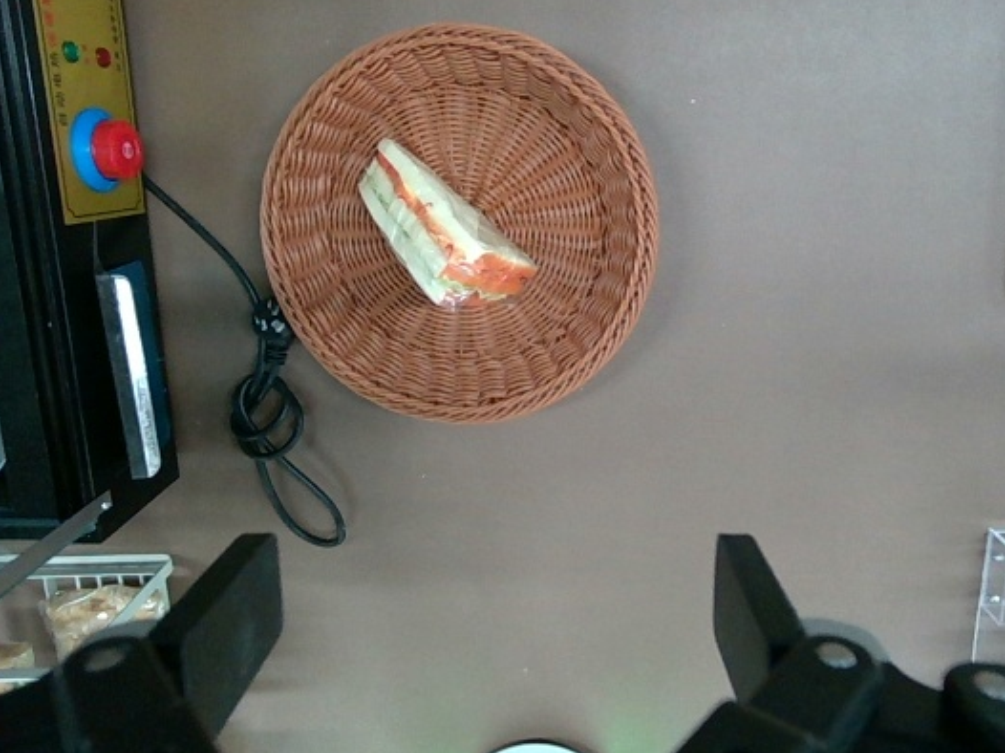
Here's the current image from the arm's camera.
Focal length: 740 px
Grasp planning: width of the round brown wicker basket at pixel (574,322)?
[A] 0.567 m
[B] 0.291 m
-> B
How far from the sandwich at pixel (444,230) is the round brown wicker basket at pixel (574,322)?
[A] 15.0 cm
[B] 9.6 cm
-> A
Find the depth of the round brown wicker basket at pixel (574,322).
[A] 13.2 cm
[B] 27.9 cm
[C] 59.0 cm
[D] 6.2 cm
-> C
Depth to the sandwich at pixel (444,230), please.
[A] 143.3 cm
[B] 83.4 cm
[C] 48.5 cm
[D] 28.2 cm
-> C
